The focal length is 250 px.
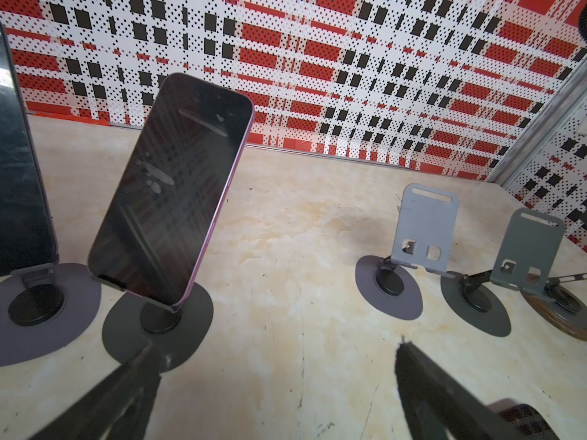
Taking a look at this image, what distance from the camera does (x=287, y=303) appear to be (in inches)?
10.11

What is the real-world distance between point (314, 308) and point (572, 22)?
28.31 inches

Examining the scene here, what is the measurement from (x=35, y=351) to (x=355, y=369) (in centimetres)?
25.3

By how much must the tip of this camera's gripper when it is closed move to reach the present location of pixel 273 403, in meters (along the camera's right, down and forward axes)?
(-0.009, 0.082, 0.097)

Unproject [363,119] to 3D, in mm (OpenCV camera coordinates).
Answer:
(157, -212, 570)

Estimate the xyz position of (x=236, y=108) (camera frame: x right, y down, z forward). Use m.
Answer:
(-0.041, -0.075, 0.174)

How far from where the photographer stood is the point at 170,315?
0.209 metres

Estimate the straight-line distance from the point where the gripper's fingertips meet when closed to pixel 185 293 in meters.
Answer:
0.091

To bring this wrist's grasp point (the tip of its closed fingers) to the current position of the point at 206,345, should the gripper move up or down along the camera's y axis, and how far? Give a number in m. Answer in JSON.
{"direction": "down", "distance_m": 0.049}

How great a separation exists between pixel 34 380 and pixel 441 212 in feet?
1.197

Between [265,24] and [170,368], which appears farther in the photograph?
[265,24]

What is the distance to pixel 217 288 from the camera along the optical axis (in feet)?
0.810

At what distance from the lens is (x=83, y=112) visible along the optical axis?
439 mm

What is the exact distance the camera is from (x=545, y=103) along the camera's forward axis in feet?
1.980

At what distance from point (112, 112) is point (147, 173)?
16.12 inches

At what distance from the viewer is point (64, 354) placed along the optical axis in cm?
17.4

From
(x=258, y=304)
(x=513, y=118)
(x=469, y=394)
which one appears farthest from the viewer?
(x=513, y=118)

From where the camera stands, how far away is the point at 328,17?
43.0 cm

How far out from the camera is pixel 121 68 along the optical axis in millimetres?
412

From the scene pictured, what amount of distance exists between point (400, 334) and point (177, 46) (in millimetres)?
518

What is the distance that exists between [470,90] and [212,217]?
2.126ft

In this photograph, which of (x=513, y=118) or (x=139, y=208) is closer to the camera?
(x=139, y=208)

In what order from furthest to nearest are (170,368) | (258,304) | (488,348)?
1. (488,348)
2. (258,304)
3. (170,368)

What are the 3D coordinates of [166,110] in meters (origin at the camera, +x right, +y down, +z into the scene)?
(-0.091, -0.074, 0.171)

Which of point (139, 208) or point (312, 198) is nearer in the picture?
point (139, 208)

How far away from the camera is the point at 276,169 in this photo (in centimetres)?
44.3

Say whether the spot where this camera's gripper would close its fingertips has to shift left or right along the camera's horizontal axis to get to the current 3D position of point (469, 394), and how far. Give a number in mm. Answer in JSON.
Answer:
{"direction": "right", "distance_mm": 56}
